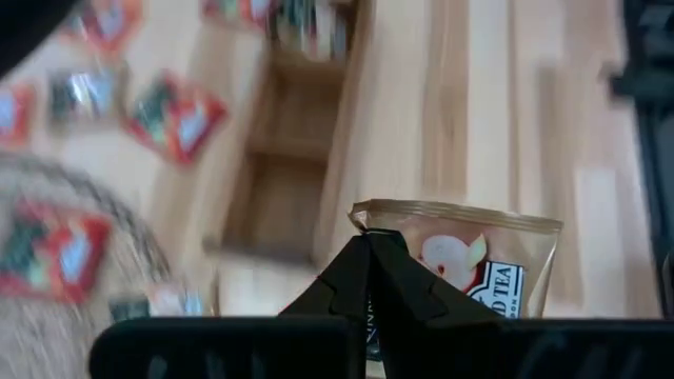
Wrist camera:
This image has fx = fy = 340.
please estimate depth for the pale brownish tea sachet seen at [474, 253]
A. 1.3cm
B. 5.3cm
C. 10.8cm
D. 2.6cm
C
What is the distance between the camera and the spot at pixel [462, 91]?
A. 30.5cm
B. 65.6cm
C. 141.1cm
A
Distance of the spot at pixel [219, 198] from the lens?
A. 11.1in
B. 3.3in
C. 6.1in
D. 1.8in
A
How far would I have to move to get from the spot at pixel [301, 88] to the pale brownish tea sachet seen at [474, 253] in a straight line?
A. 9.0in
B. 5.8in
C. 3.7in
A
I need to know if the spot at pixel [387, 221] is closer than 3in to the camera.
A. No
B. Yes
A
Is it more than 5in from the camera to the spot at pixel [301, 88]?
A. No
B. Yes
B
